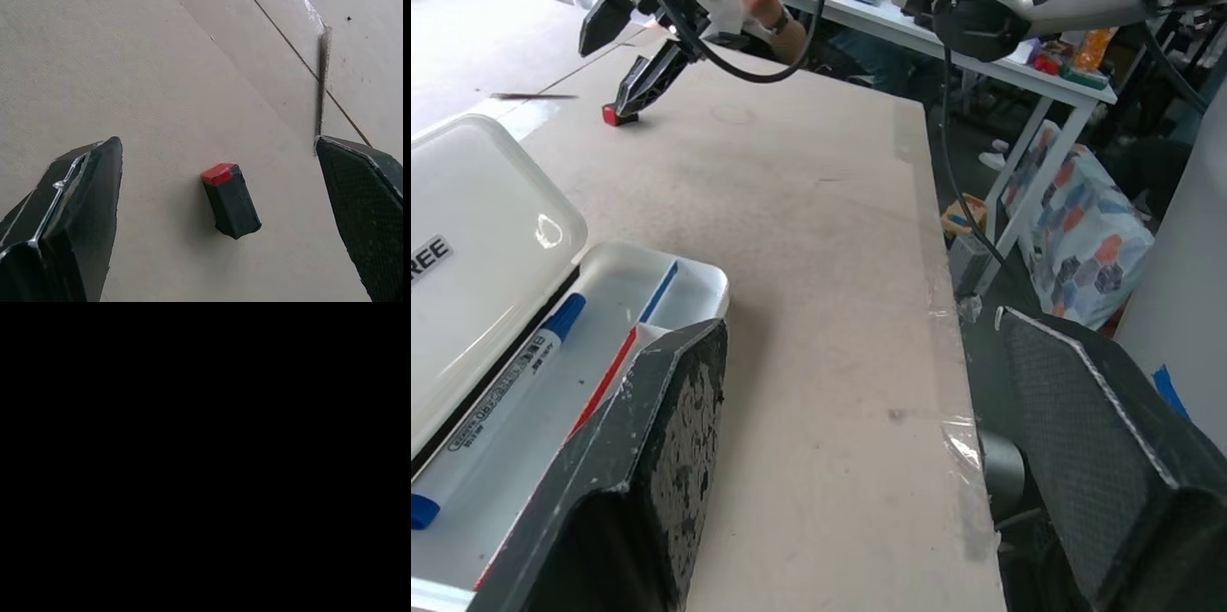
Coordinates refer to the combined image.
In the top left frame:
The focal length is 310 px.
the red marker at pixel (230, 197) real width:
19 mm
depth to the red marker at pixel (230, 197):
139 mm
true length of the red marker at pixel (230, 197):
34 mm
